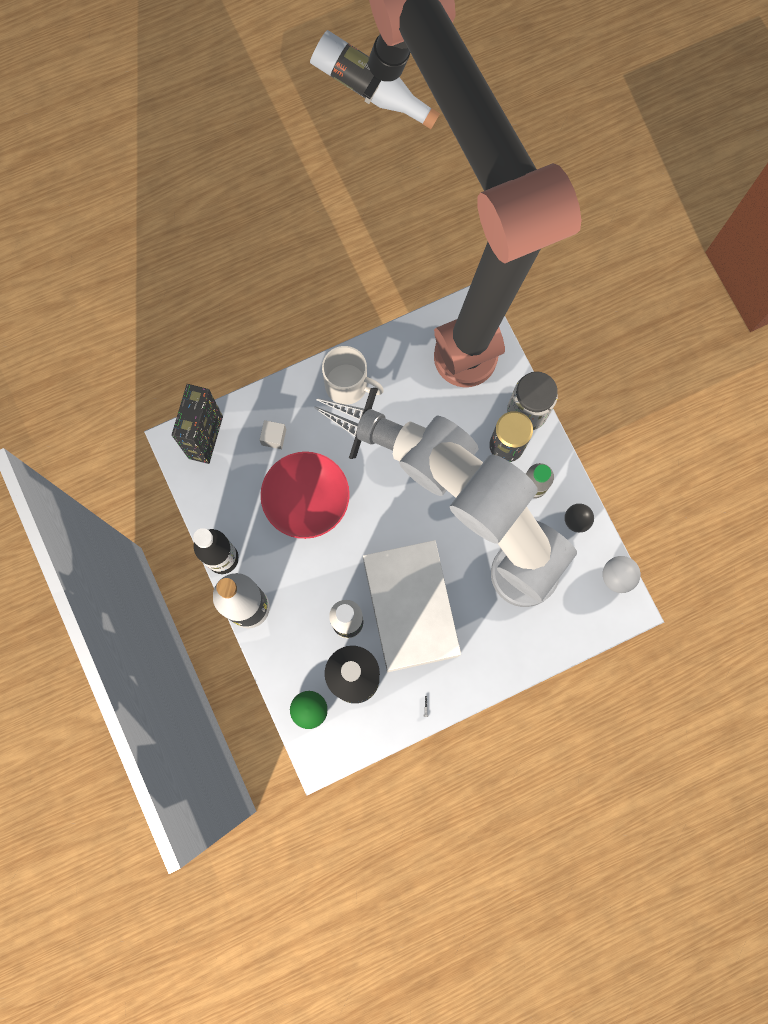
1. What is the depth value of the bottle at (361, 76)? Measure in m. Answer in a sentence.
It's roughly 1.82 m from the lens.
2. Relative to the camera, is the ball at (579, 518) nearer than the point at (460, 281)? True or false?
True.
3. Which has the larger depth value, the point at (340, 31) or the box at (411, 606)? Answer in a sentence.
My answer is the point at (340, 31).
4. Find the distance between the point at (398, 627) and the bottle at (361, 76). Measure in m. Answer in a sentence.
It comes to 0.93 m.
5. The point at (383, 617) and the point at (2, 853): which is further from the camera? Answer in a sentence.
The point at (2, 853) is the farther one.
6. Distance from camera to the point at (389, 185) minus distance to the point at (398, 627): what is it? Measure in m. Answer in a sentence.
The point at (389, 185) is 1.22 m farther back.
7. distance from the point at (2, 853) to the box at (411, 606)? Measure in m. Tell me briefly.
1.51 m
